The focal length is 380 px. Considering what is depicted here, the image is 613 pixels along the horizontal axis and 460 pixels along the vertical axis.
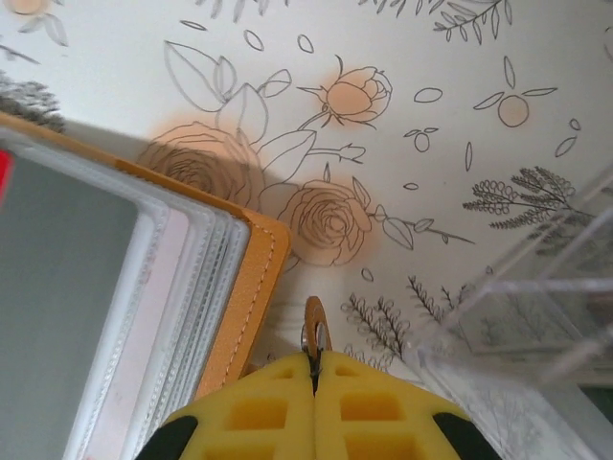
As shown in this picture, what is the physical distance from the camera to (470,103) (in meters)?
0.111

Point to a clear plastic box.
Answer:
(537,306)

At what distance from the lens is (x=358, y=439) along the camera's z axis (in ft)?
0.189

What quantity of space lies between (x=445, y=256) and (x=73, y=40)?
0.132 m

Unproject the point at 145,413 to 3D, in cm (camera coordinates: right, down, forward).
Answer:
(-4.5, 5.1, 10.2)

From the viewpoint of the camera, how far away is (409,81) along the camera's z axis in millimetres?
111

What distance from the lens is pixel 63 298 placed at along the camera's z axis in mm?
103

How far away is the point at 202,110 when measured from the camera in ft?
0.373

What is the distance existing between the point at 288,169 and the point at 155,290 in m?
0.051

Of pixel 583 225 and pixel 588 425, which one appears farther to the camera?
pixel 583 225

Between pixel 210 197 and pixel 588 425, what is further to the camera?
pixel 210 197

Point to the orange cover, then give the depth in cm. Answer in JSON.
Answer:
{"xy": [251, 287], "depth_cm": 10.1}

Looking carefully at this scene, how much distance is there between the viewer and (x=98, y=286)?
10.2 centimetres

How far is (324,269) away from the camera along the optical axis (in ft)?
0.379

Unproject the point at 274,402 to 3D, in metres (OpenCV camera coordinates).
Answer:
(-0.007, 0.033, 0.070)

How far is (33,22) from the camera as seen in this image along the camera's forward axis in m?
0.114

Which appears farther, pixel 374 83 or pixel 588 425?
pixel 374 83

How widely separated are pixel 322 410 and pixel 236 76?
95mm

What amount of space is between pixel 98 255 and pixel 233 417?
6.2cm
